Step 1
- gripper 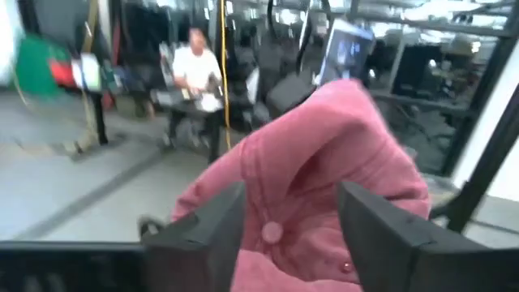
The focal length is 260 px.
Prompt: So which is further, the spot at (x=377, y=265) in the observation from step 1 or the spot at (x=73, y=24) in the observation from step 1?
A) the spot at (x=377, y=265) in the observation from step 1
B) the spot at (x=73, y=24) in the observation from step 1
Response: B)

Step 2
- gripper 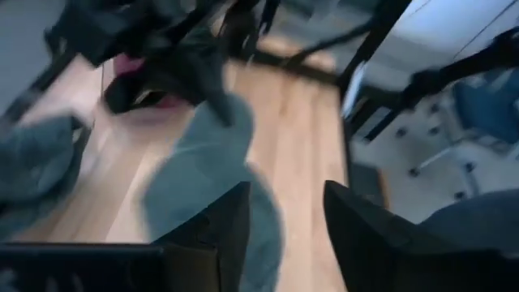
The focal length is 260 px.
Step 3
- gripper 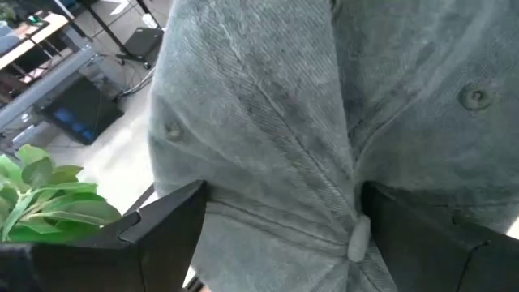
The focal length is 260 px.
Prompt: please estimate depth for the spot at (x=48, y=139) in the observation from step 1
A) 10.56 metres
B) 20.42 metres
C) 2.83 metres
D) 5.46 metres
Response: C)

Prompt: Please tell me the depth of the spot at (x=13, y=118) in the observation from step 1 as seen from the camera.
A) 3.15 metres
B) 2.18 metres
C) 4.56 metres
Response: A)

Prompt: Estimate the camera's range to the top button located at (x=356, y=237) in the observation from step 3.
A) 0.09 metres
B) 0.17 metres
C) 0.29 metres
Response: A)

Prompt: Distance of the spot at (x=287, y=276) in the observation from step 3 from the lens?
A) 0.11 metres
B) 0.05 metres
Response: A)

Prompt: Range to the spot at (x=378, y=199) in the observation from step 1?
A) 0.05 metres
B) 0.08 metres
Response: B)

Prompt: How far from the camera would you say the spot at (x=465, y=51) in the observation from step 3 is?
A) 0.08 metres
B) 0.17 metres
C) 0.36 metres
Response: A)

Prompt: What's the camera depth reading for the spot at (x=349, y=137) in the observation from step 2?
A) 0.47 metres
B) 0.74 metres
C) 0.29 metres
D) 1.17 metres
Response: B)

